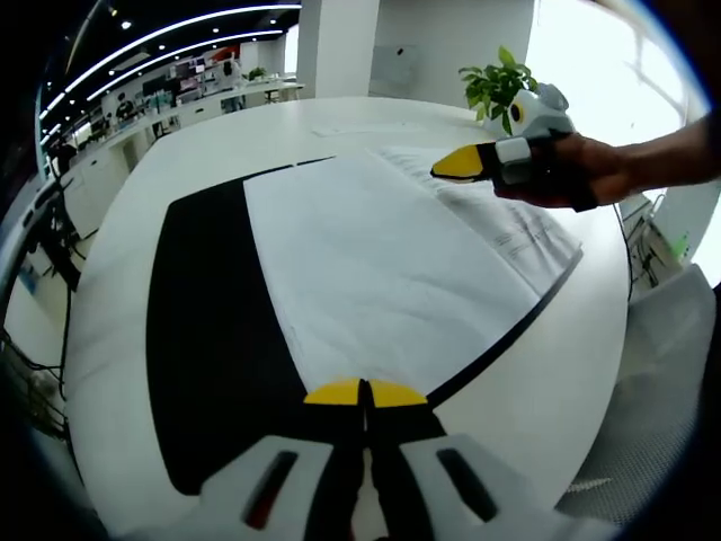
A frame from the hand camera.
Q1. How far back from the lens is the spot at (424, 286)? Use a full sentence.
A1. The spot at (424, 286) sits 166 mm from the camera.

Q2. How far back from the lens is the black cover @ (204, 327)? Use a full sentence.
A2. The black cover @ (204, 327) sits 132 mm from the camera.

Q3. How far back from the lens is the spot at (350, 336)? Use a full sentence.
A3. The spot at (350, 336) sits 138 mm from the camera.

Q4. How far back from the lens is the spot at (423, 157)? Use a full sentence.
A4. The spot at (423, 157) sits 330 mm from the camera.

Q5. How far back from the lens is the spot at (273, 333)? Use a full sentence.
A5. The spot at (273, 333) sits 137 mm from the camera.

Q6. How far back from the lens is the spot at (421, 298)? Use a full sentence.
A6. The spot at (421, 298) sits 159 mm from the camera.

